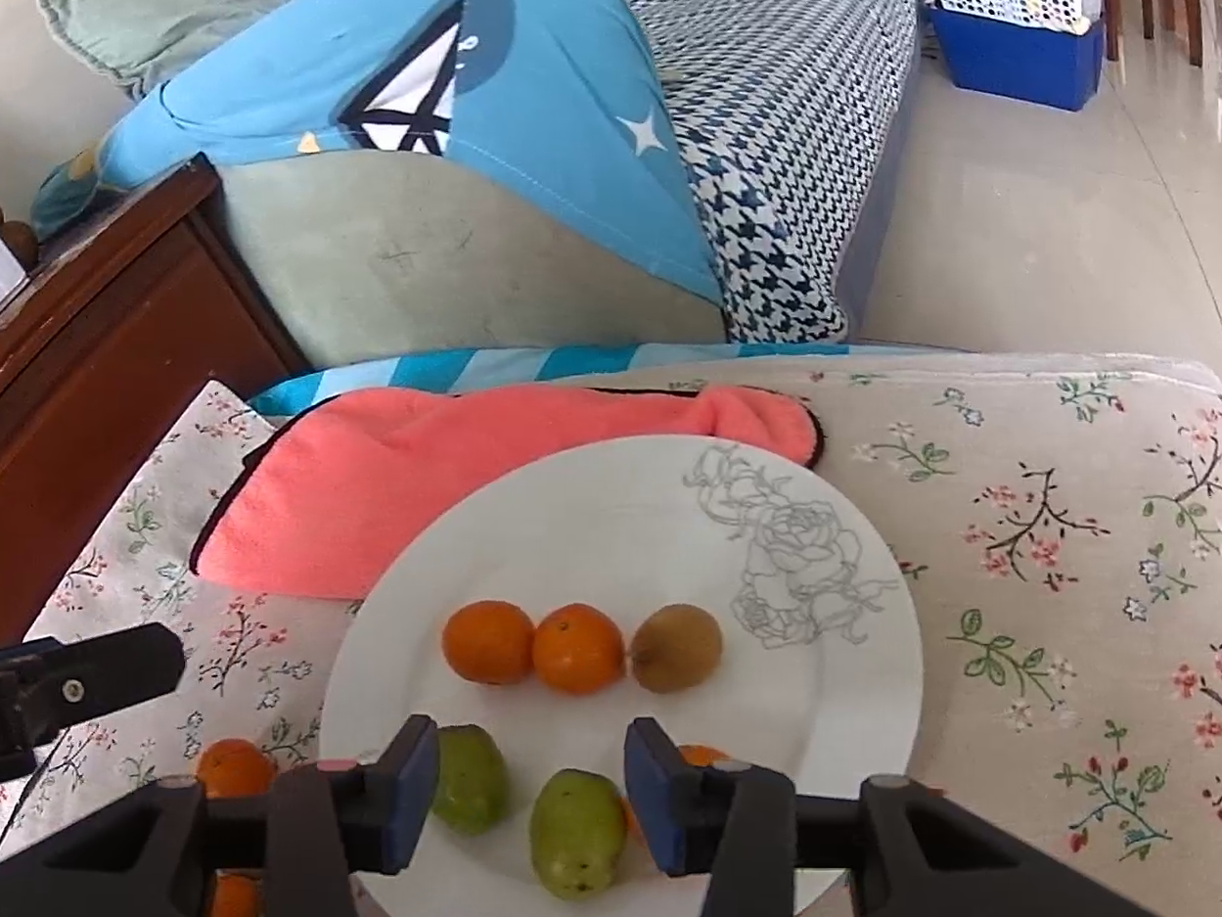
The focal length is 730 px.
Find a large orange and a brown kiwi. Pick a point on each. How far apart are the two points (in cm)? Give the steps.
Large orange: pixel (576, 648), depth ≈ 22.8 cm
Brown kiwi: pixel (674, 648), depth ≈ 21.3 cm
Gap across the image ≈ 2.8 cm
Depth gap = 22.8 - 21.3 = 1.5 cm
Straight-line distance = sqrt(gap across the image^2 + depth gap^2) = sqrt(2.8^2 + 1.5^2) = 3.2 cm
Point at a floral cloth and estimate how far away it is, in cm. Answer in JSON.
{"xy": [1071, 516], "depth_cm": 21.0}
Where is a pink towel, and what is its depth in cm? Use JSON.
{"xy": [348, 484], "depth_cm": 33.3}
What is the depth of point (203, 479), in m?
0.432
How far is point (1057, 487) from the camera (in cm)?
22.0
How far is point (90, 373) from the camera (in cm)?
38.8
